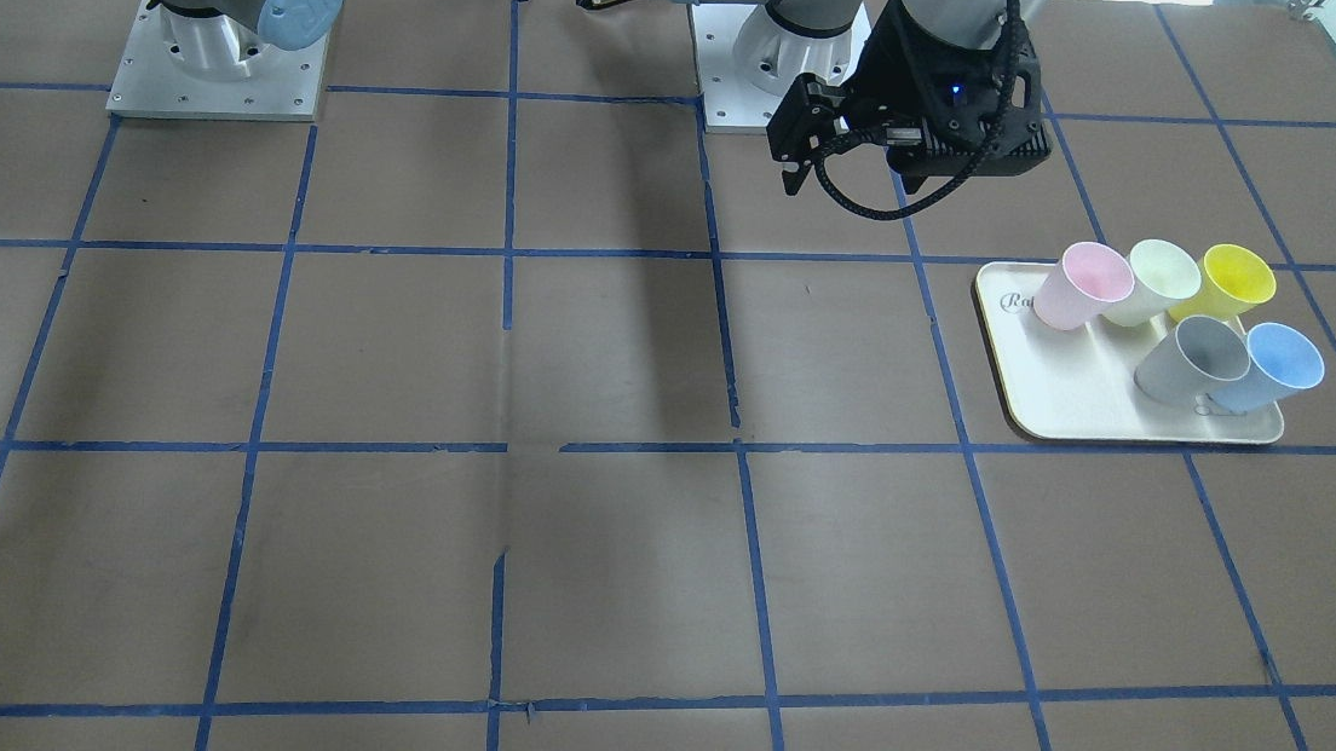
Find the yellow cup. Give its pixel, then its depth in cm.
(1233, 281), 93.4 cm
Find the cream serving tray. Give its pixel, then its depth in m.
(1076, 385), 0.915 m
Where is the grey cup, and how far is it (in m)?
(1202, 354), 0.886 m
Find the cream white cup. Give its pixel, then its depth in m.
(1164, 273), 0.935 m
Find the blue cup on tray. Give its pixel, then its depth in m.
(1283, 363), 0.883 m
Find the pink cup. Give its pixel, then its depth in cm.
(1089, 277), 93.4 cm
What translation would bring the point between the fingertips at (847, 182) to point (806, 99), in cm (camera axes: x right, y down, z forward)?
-5.8, -3.5, -9.8
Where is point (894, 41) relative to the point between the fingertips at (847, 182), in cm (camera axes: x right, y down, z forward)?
-2.1, -5.6, -14.7
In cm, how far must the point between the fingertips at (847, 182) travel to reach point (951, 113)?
17.9
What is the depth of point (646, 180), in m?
1.032
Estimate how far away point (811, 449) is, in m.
0.868
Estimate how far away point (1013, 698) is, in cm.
75.6
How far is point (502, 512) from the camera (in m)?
0.823
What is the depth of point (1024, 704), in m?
0.752
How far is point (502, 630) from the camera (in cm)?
76.6
